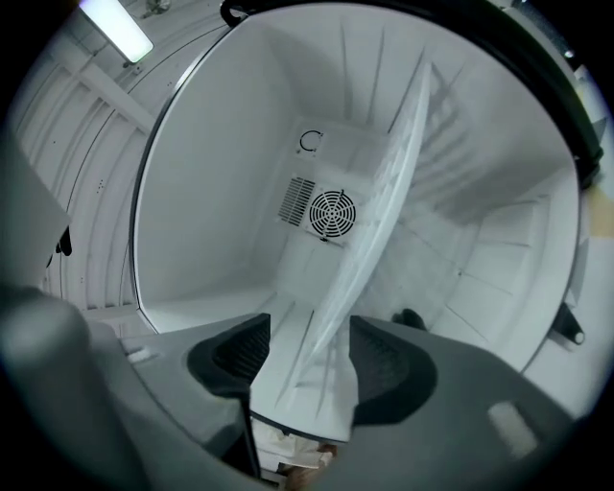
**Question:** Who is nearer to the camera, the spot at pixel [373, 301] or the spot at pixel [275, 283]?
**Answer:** spot at pixel [373, 301]

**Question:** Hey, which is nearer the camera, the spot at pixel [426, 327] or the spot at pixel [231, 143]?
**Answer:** spot at pixel [231, 143]

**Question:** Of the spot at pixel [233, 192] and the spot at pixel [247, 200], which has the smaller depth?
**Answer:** spot at pixel [233, 192]

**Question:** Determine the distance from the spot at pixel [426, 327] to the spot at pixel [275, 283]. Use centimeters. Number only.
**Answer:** 30.5

